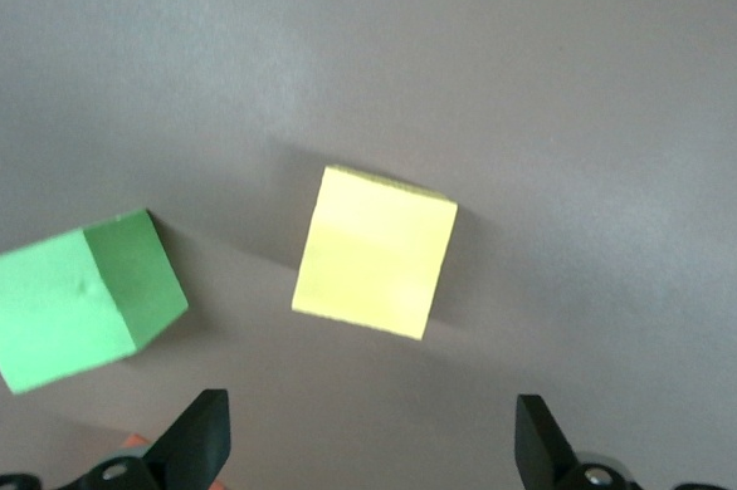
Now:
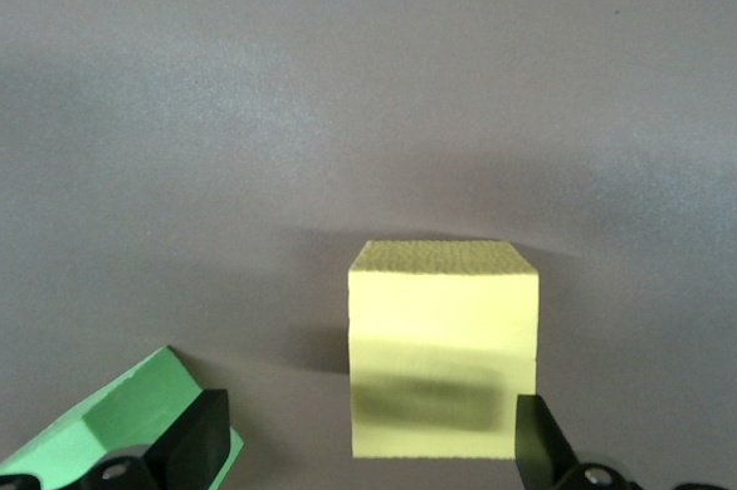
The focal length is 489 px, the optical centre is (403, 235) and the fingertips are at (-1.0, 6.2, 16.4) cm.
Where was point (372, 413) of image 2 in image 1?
[316, 279]
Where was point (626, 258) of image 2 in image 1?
[523, 230]
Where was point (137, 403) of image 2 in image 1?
[120, 240]
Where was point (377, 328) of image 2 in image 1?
[335, 219]
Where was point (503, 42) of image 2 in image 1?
[475, 44]
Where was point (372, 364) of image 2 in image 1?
[324, 243]
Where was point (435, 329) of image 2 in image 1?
[376, 228]
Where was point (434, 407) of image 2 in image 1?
[361, 284]
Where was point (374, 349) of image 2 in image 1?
[327, 235]
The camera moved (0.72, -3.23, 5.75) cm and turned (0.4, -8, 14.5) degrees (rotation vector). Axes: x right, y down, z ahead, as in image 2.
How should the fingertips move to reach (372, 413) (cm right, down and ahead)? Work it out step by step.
Match in image 1: (316, 279)
Lens distortion: small
With the camera's turn undone = (316, 279) rotated by (-0.4, 8, -14.5) degrees = (398, 293)
Shift in y = 293 - 413 = -120 px
Pixels from centre = 293 - 235 = 58 px
Depth = (focal length × move down - pixels from centre × move ahead) / shift = (489 × (-3.23) - 58 × 5.75) / (-120) = (-1579.47 - 333.5) / (-120) = -1912.97 / (-120) = 15.9 cm
Right of the camera = (x - centre x) × depth / focal length = (372 - 403) × 15.9 / 489 = -1.0 cm
Down from the camera = (y - centre y) × depth / focal length = (413 - 235) × 15.9 / 489 = 5.8 cm
Offset = (right, down, depth) - fingertips = (-1.0, 5.8, 15.9) - (-1.0, 6.2, 16.4) = (0.0, -0.4, -0.5) cm
Between the fingers? yes
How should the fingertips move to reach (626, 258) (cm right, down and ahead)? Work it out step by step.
Match in image 1: (523, 230)
Lens distortion: small
With the camera's turn undone = (523, 230) rotated by (-0.4, 8, -14.5) degrees = (593, 193)
Shift in y = 193 - 258 = -65 px
Pixels from centre = 193 - 235 = -42 px
Depth = (focal length × move down - pixels from centre × move ahead) / shift = (489 × (-3.23) - (-42) × 5.75) / (-65) = (-1579.47 - (-241.5)) / (-65) = -1337.97 / (-65) = 20.6 cm
Right of the camera = (x - centre x) × depth / focal length = (626 - 403) × 20.6 / 489 = 9.4 cm
Down from the camera = (y - centre y) × depth / focal length = (258 - 235) × 20.6 / 489 = 1.0 cm
Offset = (right, down, depth) - fingertips = (9.4, 1.0, 20.6) - (-1.0, 6.2, 16.4) = (10.4, -5.2, 4.2) cm
Between the fingers? no
